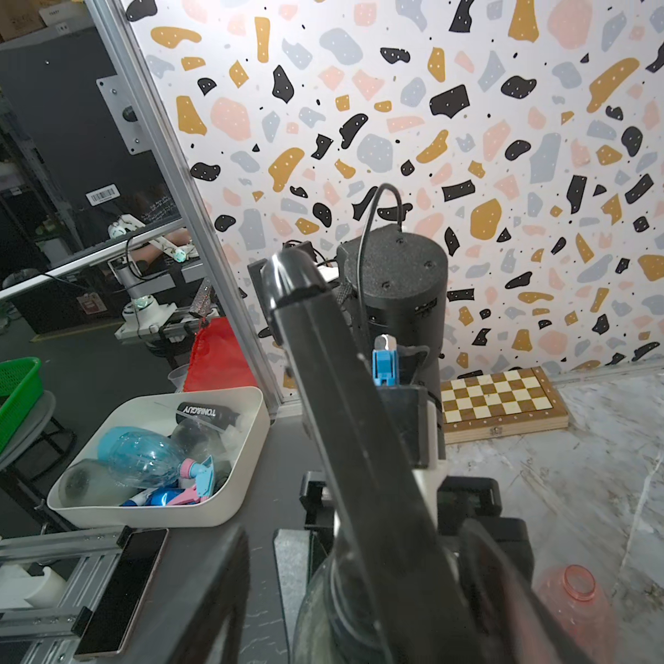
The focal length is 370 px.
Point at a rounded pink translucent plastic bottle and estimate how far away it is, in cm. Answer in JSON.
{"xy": [570, 593], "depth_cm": 35.1}
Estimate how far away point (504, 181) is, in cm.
61.3
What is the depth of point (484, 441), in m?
0.65
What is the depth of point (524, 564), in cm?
15.5
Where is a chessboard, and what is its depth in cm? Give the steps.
Pixel: (500, 404)
Edges: (499, 373), (507, 434)
Size in the image = √((507 - 499)² + (434 - 373)²) = 62 px
Real size ≈ 11.7 cm
Depth = focal length · real size / size in the image = 370 · 11.7 / 62 = 69.8 cm
